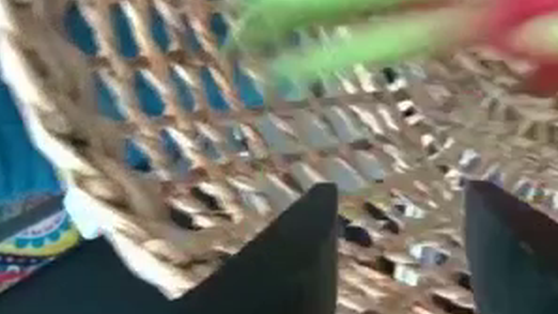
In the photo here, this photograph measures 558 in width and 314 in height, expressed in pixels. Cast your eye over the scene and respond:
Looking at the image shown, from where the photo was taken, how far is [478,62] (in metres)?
0.316

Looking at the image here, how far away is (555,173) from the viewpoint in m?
0.311

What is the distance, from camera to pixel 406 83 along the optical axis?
0.339m

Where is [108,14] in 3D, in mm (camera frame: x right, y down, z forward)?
(-58, -49, 210)

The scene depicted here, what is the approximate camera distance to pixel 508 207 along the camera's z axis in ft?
0.292

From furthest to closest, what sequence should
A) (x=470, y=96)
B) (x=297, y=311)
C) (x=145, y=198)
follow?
(x=470, y=96) > (x=145, y=198) > (x=297, y=311)

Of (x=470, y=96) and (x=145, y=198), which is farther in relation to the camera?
(x=470, y=96)

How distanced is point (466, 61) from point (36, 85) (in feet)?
0.758

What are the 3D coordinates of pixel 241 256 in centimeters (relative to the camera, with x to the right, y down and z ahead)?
(-0.4, 1.2, 7.6)

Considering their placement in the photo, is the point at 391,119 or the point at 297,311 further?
the point at 391,119

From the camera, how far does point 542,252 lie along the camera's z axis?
7.4 cm

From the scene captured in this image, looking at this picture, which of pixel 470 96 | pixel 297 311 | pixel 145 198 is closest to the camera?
pixel 297 311

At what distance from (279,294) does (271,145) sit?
204mm

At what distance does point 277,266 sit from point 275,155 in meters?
0.194

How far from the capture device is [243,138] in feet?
0.853

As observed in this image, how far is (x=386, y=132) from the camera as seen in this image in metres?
0.325

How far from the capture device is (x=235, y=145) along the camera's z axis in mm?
253

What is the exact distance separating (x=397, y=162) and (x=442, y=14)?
16.6 cm

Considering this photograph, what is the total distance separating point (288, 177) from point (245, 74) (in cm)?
5.1

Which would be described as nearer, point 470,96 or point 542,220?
point 542,220

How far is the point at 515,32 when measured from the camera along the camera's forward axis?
16.6cm

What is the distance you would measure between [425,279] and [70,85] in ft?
0.511

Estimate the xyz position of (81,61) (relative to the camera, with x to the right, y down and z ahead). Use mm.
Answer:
(-57, -28, 182)
